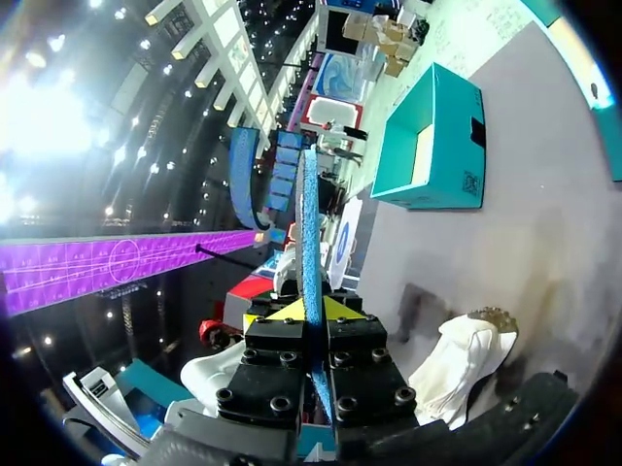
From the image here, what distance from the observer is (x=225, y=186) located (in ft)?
26.85

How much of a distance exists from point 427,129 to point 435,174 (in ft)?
1.32

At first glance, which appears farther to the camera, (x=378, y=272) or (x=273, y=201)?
(x=273, y=201)

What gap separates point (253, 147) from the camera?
24.220 ft

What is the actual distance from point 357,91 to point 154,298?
10.85 metres

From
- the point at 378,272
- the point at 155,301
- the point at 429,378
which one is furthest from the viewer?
the point at 155,301

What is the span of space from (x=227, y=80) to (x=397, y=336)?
27.858 feet

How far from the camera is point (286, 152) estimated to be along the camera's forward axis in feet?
26.13

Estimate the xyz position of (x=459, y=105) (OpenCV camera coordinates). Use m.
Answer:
(0.289, -0.238, 0.288)

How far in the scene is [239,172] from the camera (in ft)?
25.03

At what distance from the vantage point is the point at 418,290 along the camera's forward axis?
0.47 m

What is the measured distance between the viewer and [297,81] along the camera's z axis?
7834mm

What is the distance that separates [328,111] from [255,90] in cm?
330.9

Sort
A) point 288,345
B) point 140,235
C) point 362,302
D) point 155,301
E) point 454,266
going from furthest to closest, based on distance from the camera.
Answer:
1. point 155,301
2. point 140,235
3. point 362,302
4. point 454,266
5. point 288,345

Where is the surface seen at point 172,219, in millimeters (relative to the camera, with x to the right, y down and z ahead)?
(-5008, -121, 5977)

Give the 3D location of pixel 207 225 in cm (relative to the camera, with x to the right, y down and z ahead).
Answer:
(-454.3, 9.9, 784.9)

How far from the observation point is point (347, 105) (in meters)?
7.31

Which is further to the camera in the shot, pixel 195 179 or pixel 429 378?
pixel 195 179

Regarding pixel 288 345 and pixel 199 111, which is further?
pixel 199 111

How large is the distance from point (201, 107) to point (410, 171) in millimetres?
7512

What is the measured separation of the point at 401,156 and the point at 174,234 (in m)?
7.58

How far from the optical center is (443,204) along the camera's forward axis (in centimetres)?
39.2

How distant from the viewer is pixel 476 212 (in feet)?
1.03
